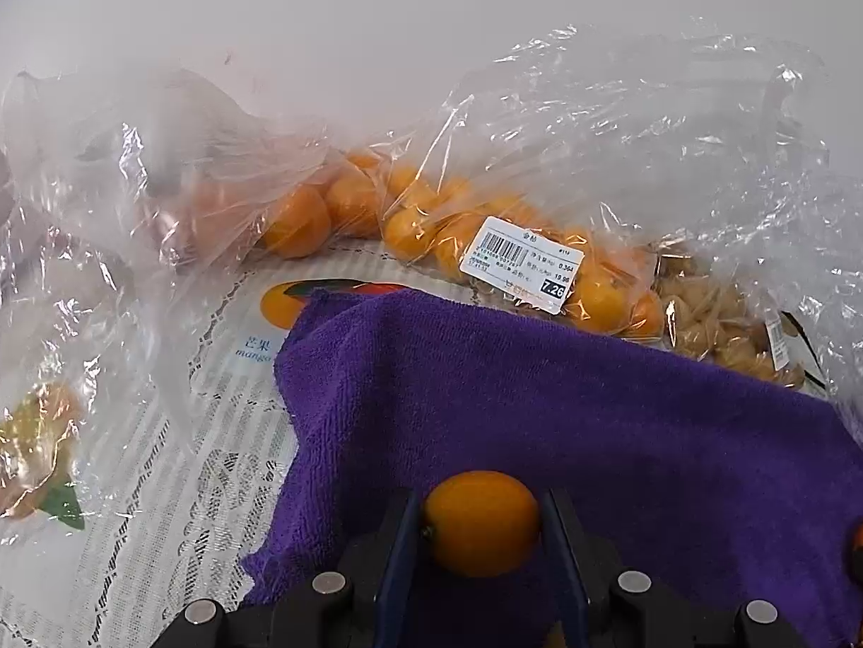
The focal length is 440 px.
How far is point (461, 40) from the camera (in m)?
0.217
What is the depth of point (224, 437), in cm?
14.3
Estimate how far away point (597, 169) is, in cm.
23.1
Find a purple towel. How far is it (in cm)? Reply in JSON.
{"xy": [627, 408], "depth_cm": 18.3}
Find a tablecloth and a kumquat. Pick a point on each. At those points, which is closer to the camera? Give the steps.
Tablecloth: at (252, 351), depth ~ 17.1 cm
Kumquat: at (482, 523), depth ~ 10.9 cm
Depths: 10.9 < 17.1
Answer: kumquat
